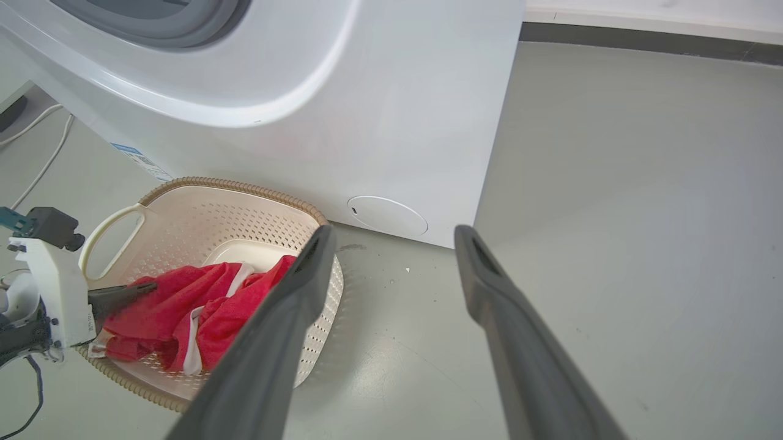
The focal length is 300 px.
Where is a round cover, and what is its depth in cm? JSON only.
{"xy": [386, 214], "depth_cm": 42.2}
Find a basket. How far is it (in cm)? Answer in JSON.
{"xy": [244, 226], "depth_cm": 50.7}
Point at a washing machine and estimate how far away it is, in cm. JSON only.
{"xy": [367, 109], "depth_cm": 25.8}
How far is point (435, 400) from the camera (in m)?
0.387
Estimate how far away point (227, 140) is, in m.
0.378
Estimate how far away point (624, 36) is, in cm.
64.9
